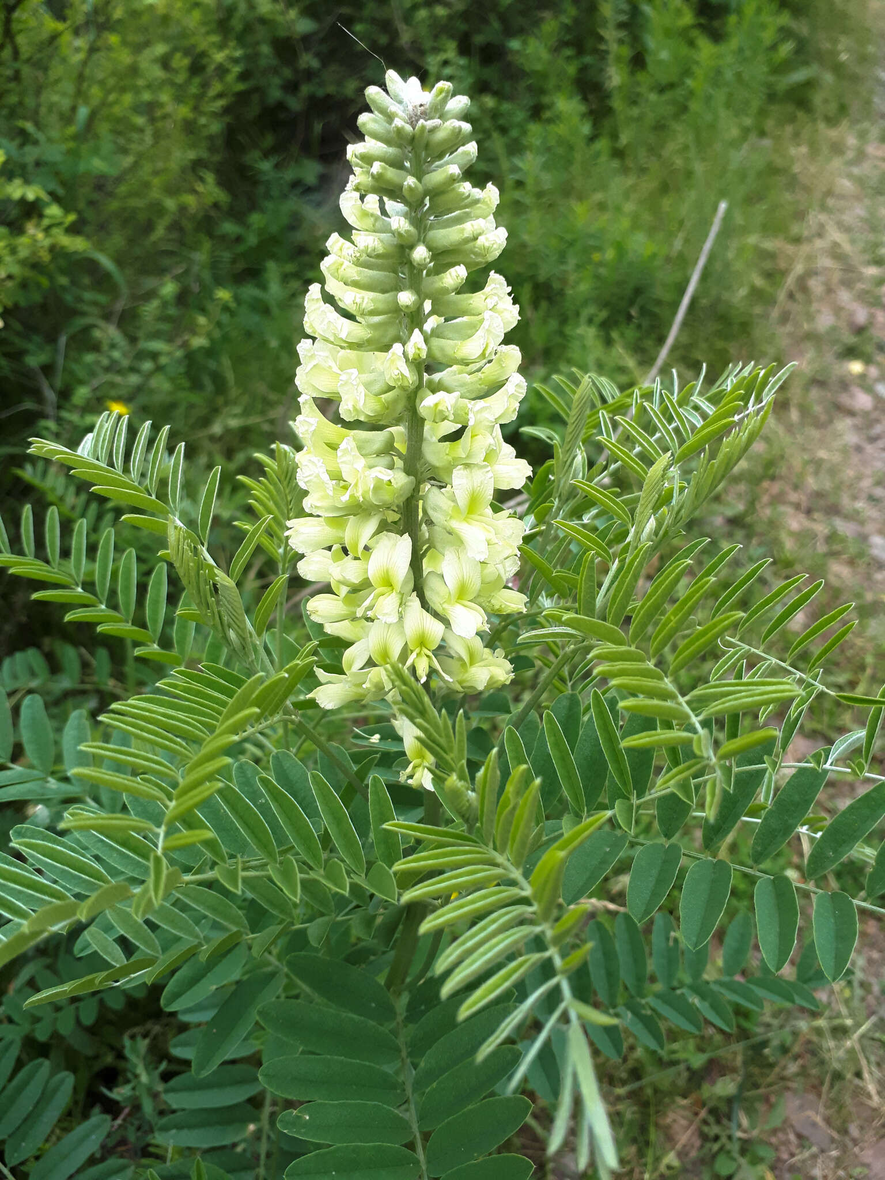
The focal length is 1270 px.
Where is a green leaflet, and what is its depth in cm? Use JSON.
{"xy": [331, 1080], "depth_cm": 31.5}
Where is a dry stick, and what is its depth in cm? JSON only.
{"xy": [689, 290], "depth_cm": 59.3}
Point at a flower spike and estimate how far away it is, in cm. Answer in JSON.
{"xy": [407, 414], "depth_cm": 32.0}
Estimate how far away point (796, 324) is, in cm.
83.1
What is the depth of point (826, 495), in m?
0.73
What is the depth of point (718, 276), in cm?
78.3
